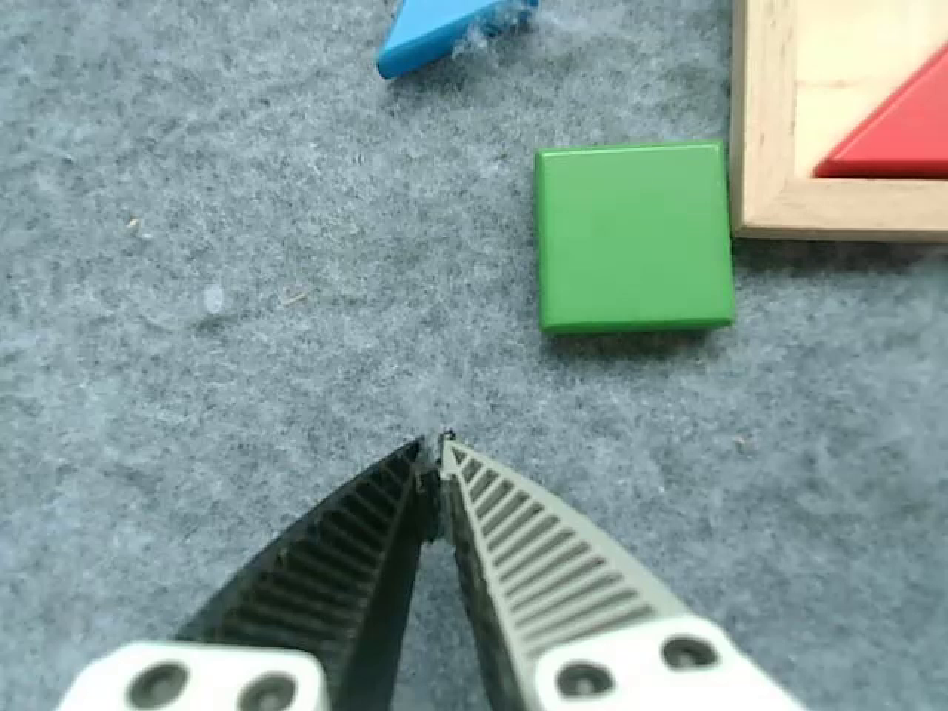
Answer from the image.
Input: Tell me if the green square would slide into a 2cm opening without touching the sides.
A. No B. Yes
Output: A
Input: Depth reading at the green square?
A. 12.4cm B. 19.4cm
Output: A
